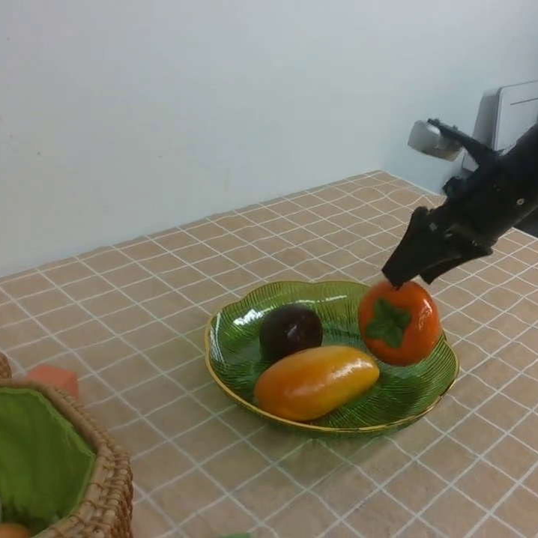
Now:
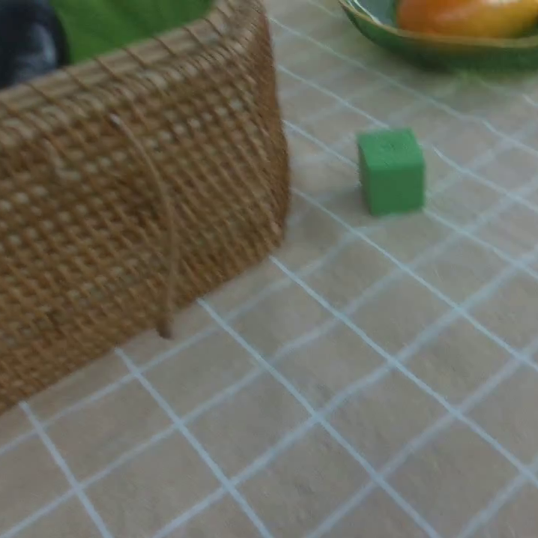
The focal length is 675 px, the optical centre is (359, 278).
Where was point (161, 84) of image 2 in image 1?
out of view
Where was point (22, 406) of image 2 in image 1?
out of view
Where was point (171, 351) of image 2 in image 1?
out of view
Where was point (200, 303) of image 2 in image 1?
out of view
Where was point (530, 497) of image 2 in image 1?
out of view
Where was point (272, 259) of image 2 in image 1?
out of view
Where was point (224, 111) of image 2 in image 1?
out of view
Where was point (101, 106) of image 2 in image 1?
out of view
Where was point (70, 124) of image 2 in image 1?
out of view
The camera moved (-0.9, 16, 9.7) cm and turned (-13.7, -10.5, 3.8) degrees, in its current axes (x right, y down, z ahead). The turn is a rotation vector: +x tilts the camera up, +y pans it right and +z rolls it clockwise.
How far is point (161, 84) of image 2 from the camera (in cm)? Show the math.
In image 1: out of view, so can't triangulate
Depth ≈ 28.9 cm
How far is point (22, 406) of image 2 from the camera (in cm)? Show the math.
In image 1: out of view, so can't triangulate
Depth ≈ 31.2 cm
